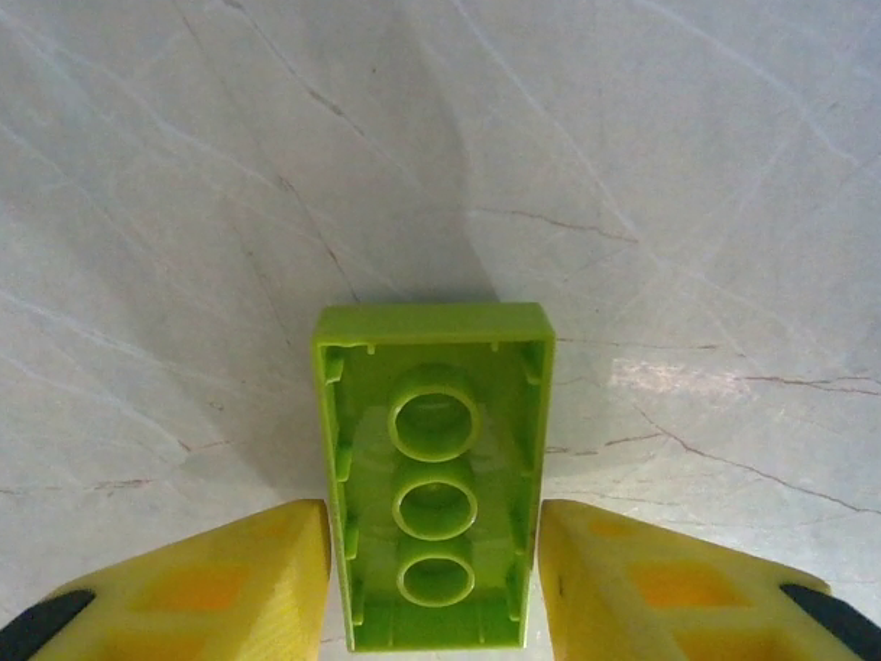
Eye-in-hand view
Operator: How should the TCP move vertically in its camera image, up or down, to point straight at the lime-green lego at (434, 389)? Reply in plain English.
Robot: Up from the camera's view.
